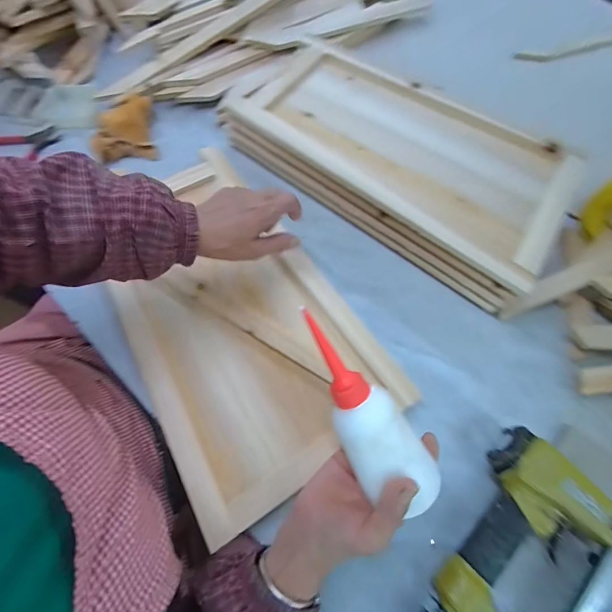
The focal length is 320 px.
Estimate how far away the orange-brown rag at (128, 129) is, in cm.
49.1
